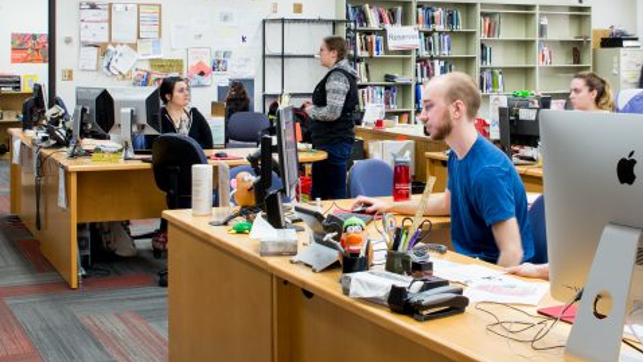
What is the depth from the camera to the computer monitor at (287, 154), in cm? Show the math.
Opposite edges: (286, 106), (290, 202)
Actual size across the view: about 38.3 cm
Size in pixels = sqrt((290 - 286)^2 + (202 - 106)^2) = 96 px
Focal length: about 980 px
Distance = focal length * actual size / size in pixels = 980 * 38.3 / 96 = 391.0 cm
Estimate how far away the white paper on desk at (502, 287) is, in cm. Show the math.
Opposite edges: (466, 286), (547, 293)
Actual size across the view: about 23.2 cm
Size in pixels = sqrt((547 - 466)^2 + (293 - 286)^2) = 81 px
Distance = focal length * actual size / size in pixels = 980 * 23.2 / 81 = 280.7 cm
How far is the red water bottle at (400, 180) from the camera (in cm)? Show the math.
Opposite edges: (401, 159), (401, 201)
Actual size across the view: about 18.5 cm
Size in pixels = 201 - 159 = 42 px
Distance = focal length * actual size / size in pixels = 980 * 18.5 / 42 = 431.7 cm
